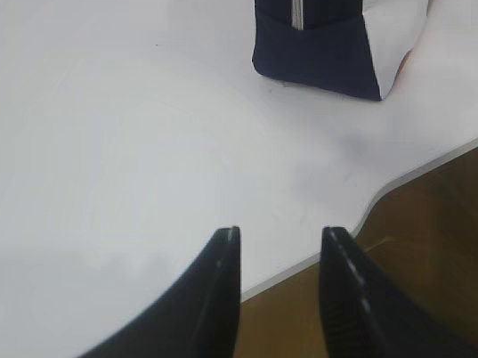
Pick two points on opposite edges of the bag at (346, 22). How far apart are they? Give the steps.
Actual size ≈ 15.9 cm
Edge pixels: (256, 22), (424, 22)
Apparent size = 424 − 256 = 168 px
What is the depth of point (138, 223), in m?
0.381
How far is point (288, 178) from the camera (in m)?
0.384
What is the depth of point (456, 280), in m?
1.094
